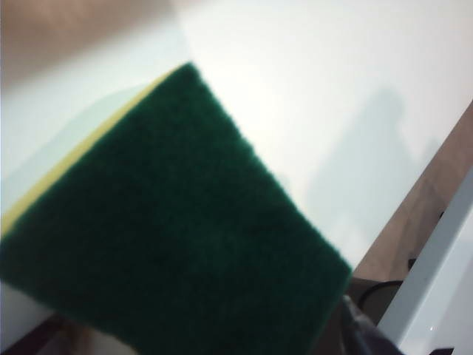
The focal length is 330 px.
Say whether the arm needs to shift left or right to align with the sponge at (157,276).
Left

